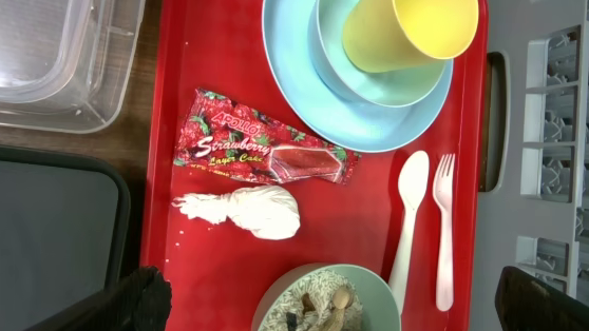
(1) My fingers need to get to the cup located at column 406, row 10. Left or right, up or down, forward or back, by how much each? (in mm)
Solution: 52 mm to the right, 64 mm up and 194 mm forward
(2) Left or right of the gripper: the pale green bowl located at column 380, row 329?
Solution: right
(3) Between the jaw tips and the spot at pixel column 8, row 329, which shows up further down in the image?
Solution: the spot at pixel column 8, row 329
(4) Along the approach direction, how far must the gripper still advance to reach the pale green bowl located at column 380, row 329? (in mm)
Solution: approx. 121 mm
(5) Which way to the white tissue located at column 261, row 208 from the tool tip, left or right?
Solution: left
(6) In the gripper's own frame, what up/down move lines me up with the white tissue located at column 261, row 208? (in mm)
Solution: 60 mm down
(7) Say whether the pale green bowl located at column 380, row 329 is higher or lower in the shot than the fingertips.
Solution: lower
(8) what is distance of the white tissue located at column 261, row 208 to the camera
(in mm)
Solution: approx. 238 mm
